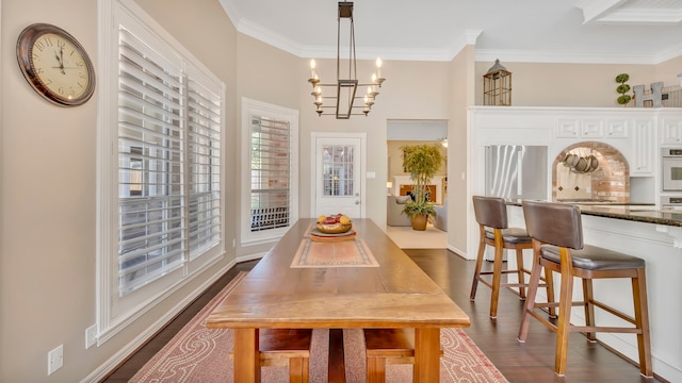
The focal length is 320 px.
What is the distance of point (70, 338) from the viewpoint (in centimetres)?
169

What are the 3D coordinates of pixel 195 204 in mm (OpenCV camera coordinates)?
(-1472, 135, 3215)

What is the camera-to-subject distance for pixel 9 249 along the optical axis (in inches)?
53.4

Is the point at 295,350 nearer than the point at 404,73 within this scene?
Yes

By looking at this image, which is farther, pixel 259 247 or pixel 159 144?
pixel 259 247

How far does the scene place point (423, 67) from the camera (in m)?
5.47

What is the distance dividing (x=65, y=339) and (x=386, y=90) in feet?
16.6

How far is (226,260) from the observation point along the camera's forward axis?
162 inches

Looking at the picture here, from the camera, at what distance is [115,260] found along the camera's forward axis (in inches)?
78.9

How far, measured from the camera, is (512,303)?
10.1 ft

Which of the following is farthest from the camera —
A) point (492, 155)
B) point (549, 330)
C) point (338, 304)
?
point (492, 155)

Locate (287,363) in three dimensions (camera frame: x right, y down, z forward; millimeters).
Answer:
(-221, 706, 1304)

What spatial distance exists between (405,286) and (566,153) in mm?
4776

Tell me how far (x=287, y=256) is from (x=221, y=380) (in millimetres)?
847

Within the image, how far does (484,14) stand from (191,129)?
3994mm

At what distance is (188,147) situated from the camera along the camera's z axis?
302 cm

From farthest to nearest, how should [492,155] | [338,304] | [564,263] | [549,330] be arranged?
[492,155] → [549,330] → [564,263] → [338,304]

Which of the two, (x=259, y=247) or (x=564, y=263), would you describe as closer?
(x=564, y=263)

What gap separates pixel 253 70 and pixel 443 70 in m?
3.19

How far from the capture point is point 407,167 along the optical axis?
8570 mm

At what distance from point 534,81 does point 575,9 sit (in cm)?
140

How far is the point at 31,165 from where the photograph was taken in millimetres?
1454

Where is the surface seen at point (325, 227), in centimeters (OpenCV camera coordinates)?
(-11, 26, 230)
